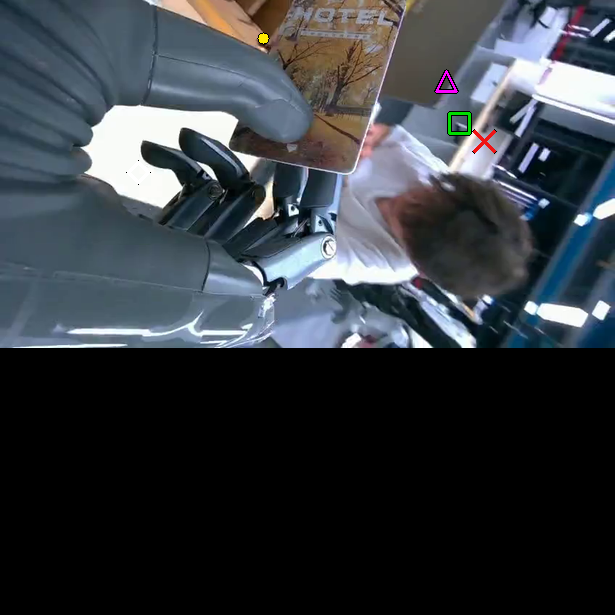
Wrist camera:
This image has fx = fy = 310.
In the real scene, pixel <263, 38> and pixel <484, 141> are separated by 283.9 cm, point to point.
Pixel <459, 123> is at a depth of 249.8 cm.
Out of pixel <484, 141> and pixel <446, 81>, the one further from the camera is pixel <484, 141>.
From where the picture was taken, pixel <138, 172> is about 40.4 cm away.
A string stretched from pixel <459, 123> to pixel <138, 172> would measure 256.9 cm.
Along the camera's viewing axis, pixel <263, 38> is 29.4 cm out.
